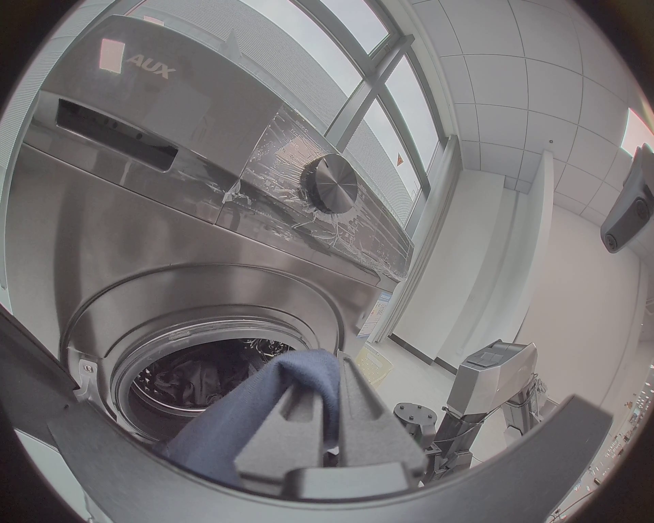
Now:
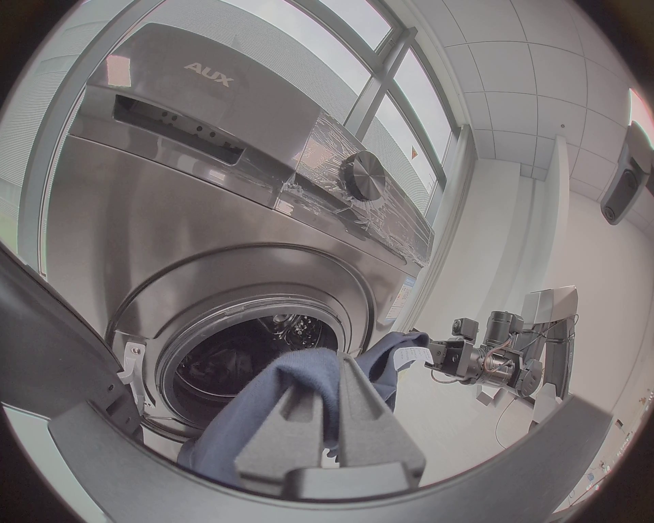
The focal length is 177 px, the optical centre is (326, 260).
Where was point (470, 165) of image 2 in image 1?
[454, 175]
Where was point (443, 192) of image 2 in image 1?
[426, 201]
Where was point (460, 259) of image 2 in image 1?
[440, 267]
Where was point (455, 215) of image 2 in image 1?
[437, 223]
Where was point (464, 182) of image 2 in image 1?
[448, 191]
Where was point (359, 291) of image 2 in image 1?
[327, 311]
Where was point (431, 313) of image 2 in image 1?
[409, 323]
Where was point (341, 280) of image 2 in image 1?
[305, 299]
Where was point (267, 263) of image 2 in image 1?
[213, 284]
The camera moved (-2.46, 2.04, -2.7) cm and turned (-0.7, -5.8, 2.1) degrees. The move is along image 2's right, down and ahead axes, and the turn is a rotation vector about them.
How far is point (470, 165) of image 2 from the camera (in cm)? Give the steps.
In image 1: (454, 175)
Lens distortion: too large to triangulate
Estimated depth ≈ 181.6 cm
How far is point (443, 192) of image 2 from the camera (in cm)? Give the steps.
In image 1: (426, 201)
Lens distortion: too large to triangulate
Estimated depth ≈ 175.6 cm
